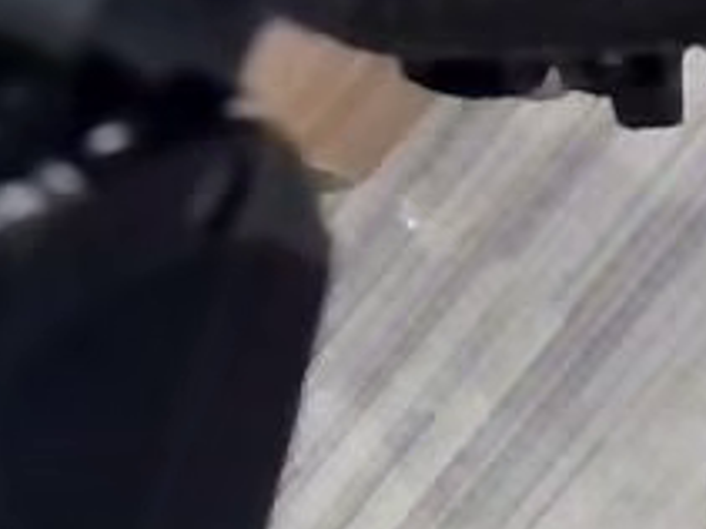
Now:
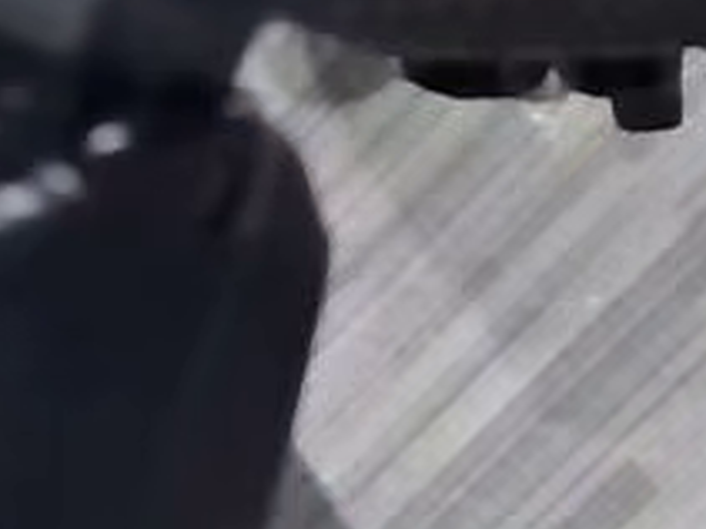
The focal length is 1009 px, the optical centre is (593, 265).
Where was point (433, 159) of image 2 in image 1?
hidden
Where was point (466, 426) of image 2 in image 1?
out of view
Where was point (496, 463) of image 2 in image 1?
out of view
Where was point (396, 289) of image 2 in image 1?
hidden
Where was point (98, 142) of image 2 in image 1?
on the gripper
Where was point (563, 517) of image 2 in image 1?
out of view
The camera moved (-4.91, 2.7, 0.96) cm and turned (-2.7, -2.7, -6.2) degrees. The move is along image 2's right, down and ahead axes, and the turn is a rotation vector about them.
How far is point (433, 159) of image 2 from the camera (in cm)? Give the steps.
In image 1: hidden, so can't triangulate
Estimated depth ≈ 70.4 cm
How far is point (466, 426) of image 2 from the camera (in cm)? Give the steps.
In image 1: out of view, so can't triangulate
Estimated depth ≈ 67.4 cm
